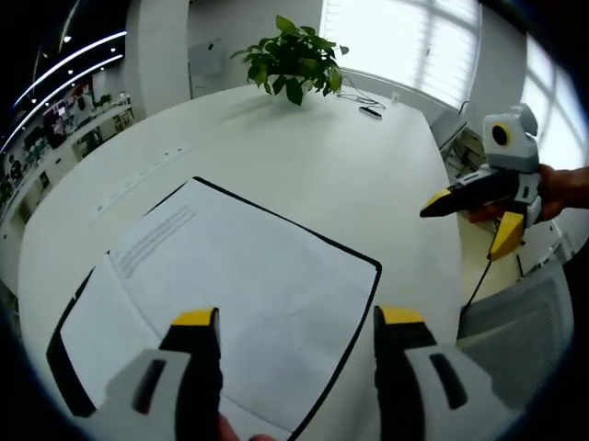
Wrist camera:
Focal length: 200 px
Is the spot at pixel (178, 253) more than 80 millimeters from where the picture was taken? Yes
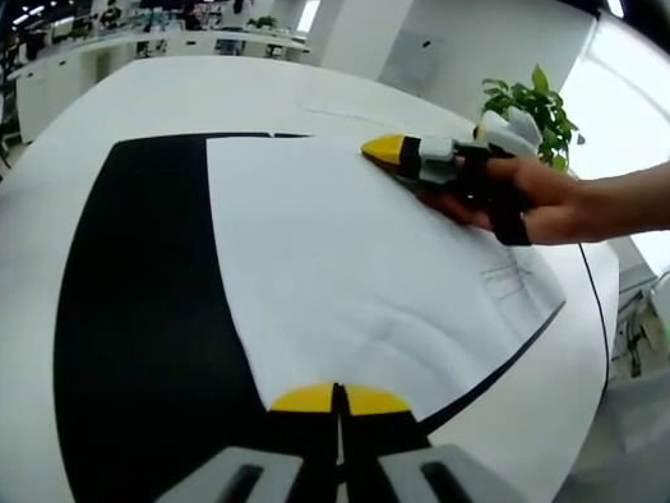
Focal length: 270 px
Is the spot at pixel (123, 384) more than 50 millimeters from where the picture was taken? Yes
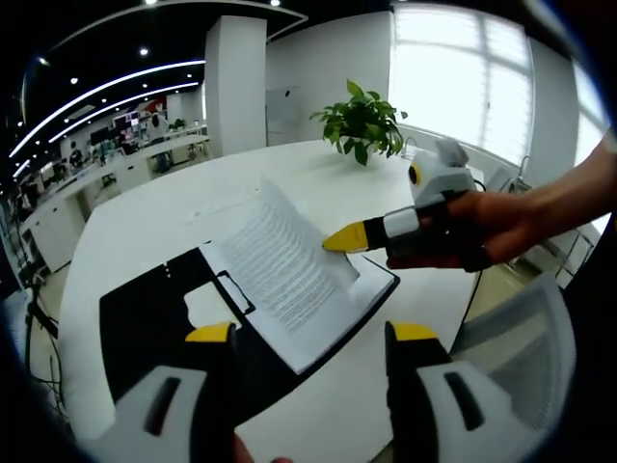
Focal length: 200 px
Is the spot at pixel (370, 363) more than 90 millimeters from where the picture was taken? Yes
